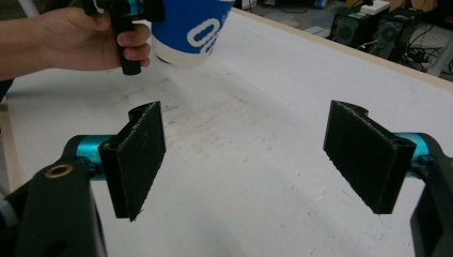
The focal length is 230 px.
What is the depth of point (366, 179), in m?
0.08
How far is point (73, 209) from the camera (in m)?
0.05
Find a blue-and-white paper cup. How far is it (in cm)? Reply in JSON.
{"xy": [186, 34], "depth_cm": 19.8}
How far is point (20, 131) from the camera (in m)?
0.29
